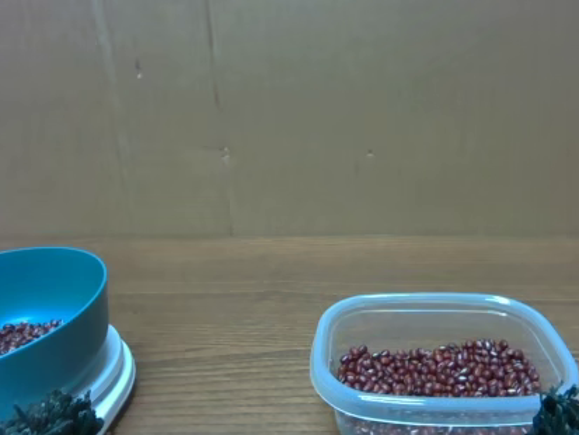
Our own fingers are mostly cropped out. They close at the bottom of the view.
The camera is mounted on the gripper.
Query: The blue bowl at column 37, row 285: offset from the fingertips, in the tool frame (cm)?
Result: It's 23.8 centimeters left, 11.5 centimeters down and 26.3 centimeters forward in the gripper's frame.
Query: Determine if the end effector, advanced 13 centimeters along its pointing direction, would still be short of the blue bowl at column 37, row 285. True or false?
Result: true
